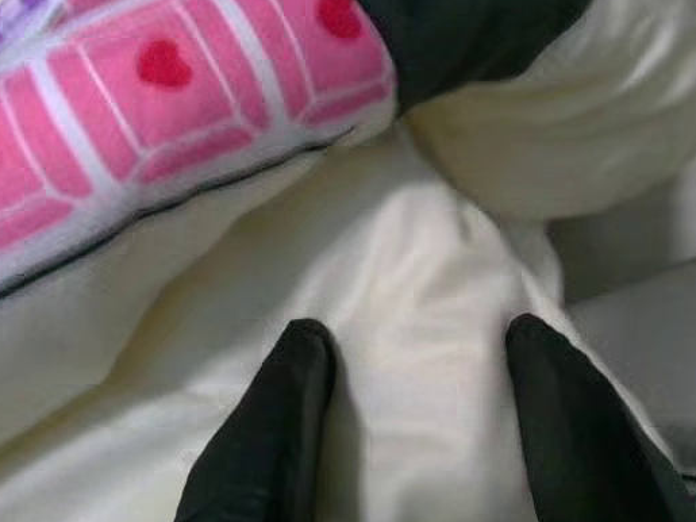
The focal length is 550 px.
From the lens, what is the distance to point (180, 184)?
0.09 meters

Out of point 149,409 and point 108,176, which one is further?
point 149,409

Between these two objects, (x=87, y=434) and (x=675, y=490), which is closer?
(x=675, y=490)

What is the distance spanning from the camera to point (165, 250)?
94 millimetres

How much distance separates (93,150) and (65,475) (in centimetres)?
5.9

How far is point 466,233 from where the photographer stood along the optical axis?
0.12 meters

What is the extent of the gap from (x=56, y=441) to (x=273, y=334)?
0.04 meters

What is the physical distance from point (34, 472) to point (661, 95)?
0.619 feet

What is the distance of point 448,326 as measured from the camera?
0.10 m

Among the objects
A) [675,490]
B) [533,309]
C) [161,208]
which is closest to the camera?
[675,490]

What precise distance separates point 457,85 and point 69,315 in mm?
85

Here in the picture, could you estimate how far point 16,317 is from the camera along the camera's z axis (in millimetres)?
79

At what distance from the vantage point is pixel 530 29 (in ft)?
0.38

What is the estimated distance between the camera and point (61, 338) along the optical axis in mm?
87

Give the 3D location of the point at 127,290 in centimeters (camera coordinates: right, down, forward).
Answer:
(-3.6, 0.5, 9.1)

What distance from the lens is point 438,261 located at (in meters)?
0.11

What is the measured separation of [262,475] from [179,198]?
0.144ft

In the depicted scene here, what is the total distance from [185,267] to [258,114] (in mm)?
29

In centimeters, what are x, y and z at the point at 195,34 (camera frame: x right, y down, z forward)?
(-2.3, -3.4, 8.6)

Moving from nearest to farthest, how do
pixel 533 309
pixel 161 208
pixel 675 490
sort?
pixel 675 490, pixel 161 208, pixel 533 309

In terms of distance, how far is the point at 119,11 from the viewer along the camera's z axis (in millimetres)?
89

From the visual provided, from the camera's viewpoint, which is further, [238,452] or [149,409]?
[149,409]

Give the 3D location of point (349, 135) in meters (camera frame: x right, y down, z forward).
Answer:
(0.000, -0.024, 0.106)
